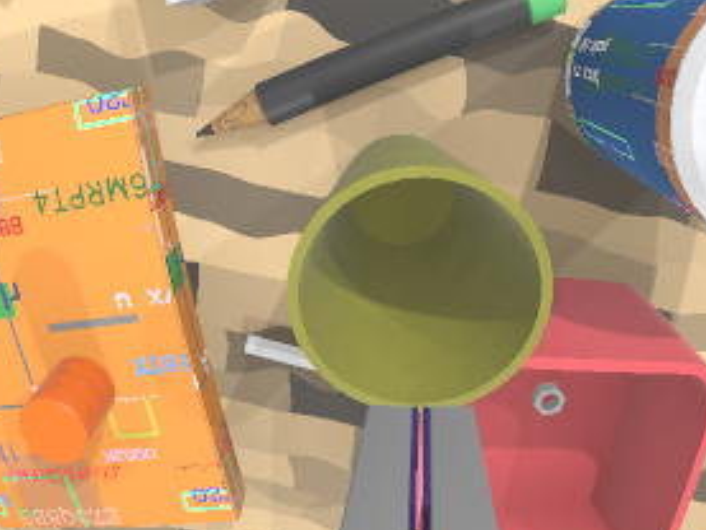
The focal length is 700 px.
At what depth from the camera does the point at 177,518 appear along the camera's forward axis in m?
0.307

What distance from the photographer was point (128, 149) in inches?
9.80

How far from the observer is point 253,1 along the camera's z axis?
0.253 m

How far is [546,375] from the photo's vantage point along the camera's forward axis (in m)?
0.301

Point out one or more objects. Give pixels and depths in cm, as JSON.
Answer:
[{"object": "cylinder", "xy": [67, 408], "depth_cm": 24.5}, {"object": "cup", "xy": [419, 281], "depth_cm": 25.0}, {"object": "nut", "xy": [549, 391], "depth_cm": 29.6}, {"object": "bin", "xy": [597, 449], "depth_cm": 31.5}, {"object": "marker", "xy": [393, 52], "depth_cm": 24.2}]

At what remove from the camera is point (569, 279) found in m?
0.287

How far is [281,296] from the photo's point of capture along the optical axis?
29.3 cm
